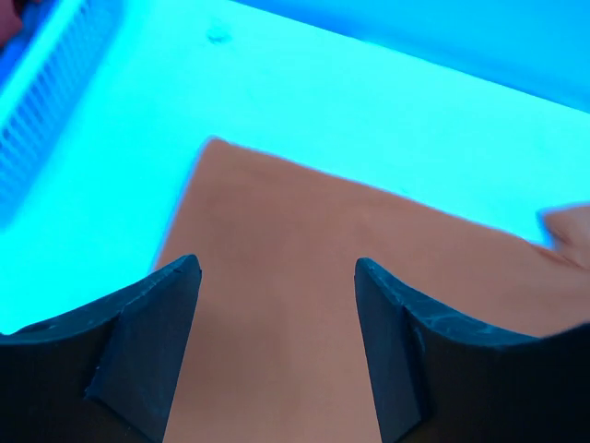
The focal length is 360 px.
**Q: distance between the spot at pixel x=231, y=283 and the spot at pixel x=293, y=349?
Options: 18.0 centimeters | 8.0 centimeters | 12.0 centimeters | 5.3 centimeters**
8.0 centimeters

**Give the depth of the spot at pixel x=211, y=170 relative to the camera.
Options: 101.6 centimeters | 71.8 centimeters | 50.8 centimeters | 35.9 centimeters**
35.9 centimeters

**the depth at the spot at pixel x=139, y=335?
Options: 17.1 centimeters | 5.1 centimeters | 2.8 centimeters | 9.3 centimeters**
9.3 centimeters

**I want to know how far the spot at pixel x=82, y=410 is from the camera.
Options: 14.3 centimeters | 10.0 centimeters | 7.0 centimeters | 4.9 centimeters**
7.0 centimeters

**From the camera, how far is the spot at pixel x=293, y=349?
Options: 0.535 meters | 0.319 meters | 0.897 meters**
0.319 meters

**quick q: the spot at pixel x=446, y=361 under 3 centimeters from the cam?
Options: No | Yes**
No

